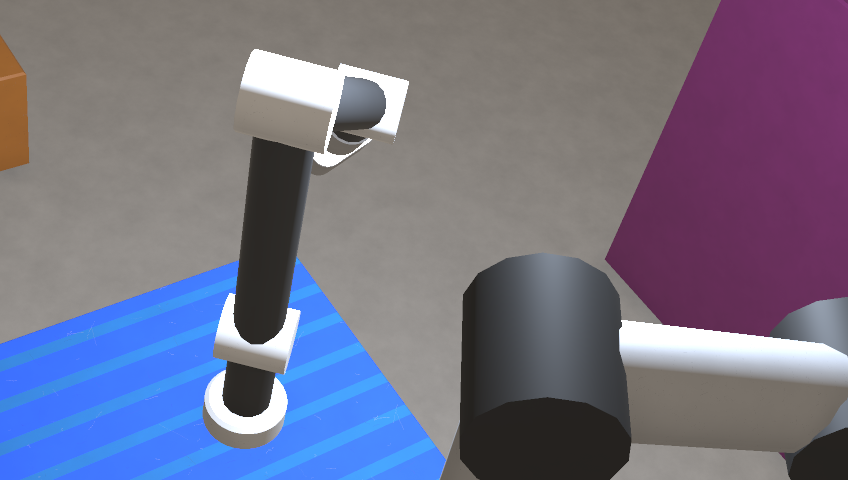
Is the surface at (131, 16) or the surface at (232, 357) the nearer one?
the surface at (232, 357)
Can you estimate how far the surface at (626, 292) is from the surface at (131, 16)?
about 4.1 feet
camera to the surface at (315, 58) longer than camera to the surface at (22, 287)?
yes
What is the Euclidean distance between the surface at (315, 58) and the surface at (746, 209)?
about 3.5 feet
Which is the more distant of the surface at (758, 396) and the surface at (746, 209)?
the surface at (746, 209)
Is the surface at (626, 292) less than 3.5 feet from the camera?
no
